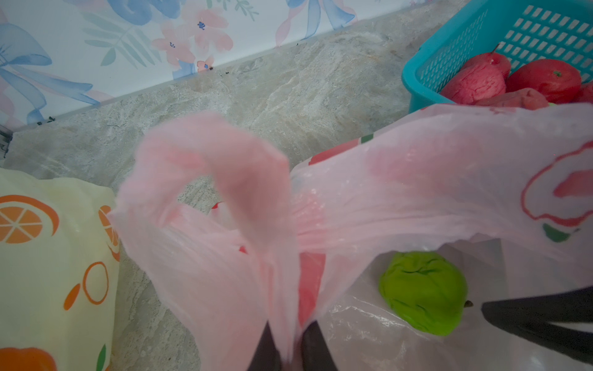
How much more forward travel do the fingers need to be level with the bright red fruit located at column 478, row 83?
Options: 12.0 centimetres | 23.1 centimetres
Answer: 23.1 centimetres
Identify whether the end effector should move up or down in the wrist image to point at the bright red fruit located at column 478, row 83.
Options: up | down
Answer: up
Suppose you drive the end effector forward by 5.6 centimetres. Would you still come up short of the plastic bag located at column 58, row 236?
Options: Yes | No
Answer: Yes
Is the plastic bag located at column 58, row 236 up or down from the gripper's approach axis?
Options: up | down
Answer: down
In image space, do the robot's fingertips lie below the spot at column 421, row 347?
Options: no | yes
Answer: no
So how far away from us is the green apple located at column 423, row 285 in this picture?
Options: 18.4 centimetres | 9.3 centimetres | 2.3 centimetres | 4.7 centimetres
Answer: 18.4 centimetres
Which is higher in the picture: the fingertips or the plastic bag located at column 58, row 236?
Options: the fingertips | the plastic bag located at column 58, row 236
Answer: the plastic bag located at column 58, row 236
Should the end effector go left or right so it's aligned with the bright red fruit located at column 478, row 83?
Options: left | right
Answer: right
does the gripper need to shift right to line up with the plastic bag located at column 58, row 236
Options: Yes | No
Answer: No
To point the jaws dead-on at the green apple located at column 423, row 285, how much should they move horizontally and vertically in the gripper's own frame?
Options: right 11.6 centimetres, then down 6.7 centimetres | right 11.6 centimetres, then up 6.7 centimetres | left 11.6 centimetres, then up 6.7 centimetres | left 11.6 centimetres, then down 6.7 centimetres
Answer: right 11.6 centimetres, then down 6.7 centimetres
